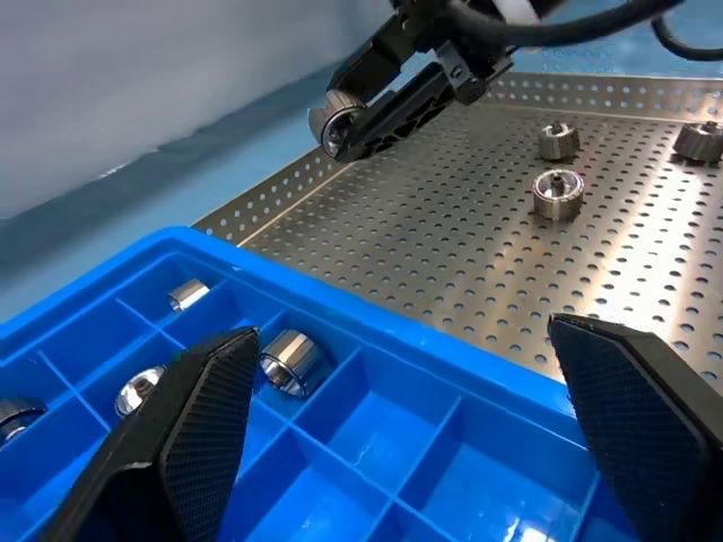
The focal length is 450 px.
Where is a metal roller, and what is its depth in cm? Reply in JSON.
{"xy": [698, 141], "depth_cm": 35.6}
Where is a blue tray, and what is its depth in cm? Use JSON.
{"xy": [369, 462], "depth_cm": 20.7}
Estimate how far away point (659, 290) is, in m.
0.269
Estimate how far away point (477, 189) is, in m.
0.388
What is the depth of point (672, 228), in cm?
30.7
